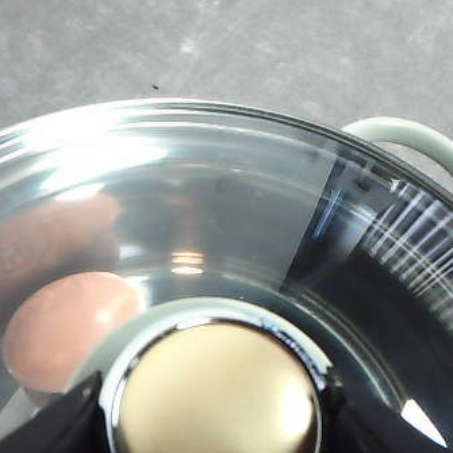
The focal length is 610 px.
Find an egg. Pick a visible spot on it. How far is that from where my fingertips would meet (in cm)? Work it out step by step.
Where the fingertips would meet: at (213, 391), depth ≈ 13.3 cm
Egg: at (58, 326), depth ≈ 23.5 cm
Ahead = object depth - fingertip depth = 23.5 - 13.3 = 10.2 cm
Right of the fingertips ≈ -5.9 cm
Down from the fingertips ≈ -0.4 cm
Straight-line distance = sqrt(ahead^2 + right^2 + down^2) = sqrt(10.2^2 + (-5.9)^2 + (-0.4)^2) = 11.8 cm
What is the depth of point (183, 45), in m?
0.41
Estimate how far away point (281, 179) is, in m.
0.22
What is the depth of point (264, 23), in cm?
42.7
